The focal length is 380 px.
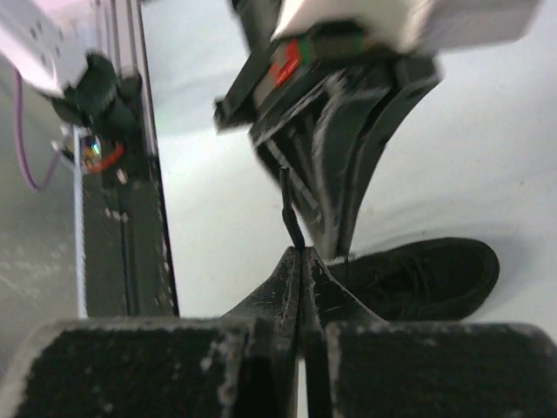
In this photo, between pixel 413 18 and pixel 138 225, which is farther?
pixel 138 225

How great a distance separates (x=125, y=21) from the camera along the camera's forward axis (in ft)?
2.244

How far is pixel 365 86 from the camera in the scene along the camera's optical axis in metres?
0.129

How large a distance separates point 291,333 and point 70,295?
1.752 ft

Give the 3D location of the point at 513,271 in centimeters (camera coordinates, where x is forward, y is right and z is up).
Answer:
(41.0, 26.9, -7.1)

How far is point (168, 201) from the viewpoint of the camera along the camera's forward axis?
539 millimetres

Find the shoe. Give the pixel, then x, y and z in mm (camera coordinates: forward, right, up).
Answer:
(426, 279), at (357, 145, -69)

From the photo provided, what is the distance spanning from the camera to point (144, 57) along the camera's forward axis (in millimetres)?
644

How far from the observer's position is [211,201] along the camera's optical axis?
1.719ft

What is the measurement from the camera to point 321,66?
124 mm

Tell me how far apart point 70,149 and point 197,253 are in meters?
0.288

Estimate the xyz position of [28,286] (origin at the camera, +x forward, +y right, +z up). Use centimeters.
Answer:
(53.6, -34.5, -10.6)

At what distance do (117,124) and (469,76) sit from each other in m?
0.500

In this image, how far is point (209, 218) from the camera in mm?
516

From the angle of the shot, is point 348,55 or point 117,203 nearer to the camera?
point 348,55

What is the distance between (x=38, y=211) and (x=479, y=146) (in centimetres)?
63.1

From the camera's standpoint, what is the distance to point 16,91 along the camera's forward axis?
0.679 meters
